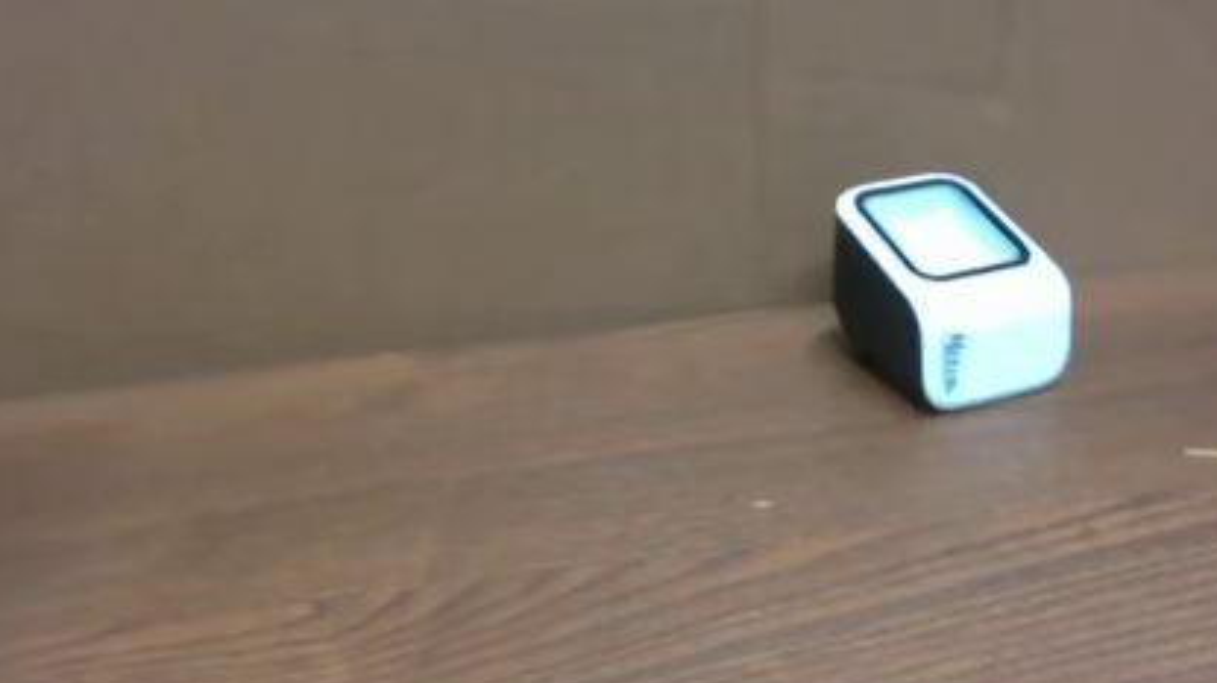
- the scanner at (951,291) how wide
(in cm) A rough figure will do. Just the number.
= 12
